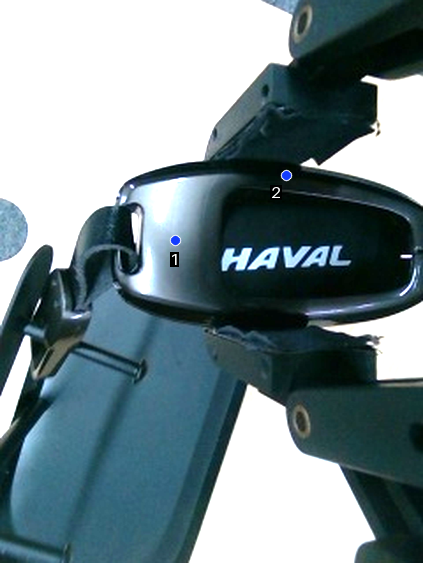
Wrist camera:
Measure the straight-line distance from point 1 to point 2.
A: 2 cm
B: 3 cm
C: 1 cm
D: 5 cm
B
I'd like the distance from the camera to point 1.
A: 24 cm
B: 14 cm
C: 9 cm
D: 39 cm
C
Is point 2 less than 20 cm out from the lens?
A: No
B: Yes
B
